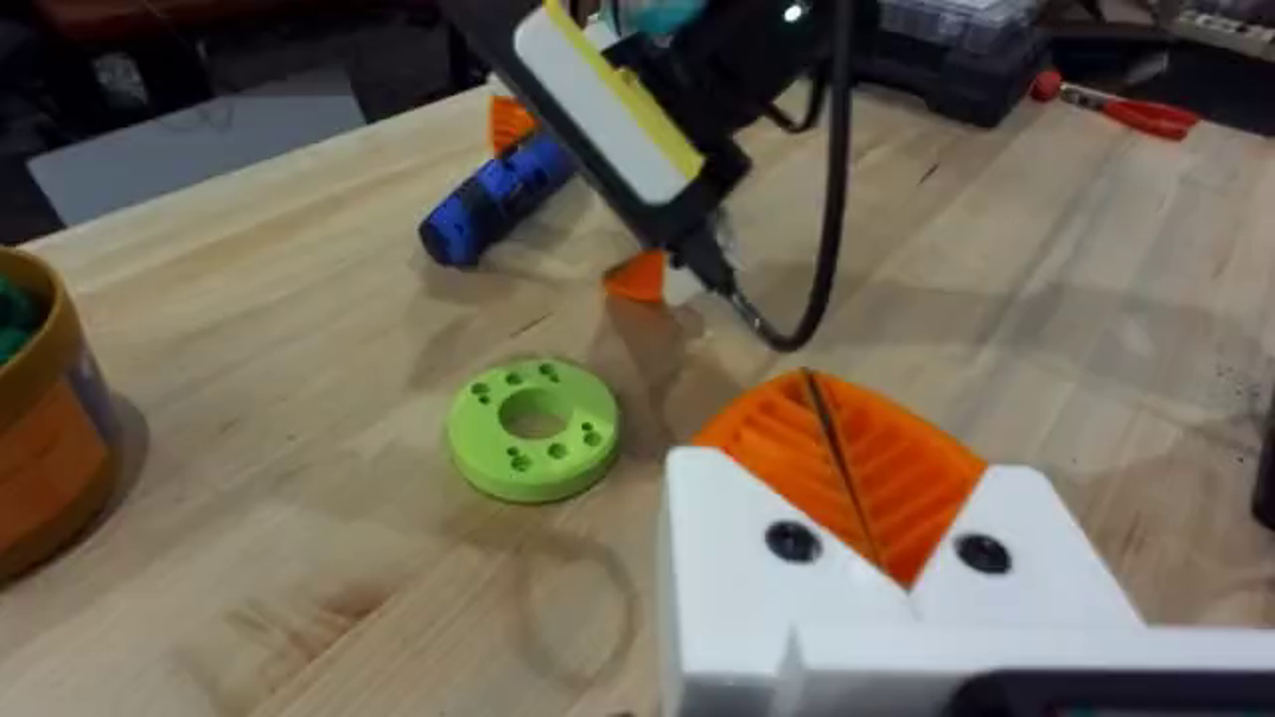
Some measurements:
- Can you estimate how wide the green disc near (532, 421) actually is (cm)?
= 8.5
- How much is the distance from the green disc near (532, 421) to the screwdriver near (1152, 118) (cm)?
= 74.6
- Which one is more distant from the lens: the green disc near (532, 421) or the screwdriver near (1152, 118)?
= screwdriver
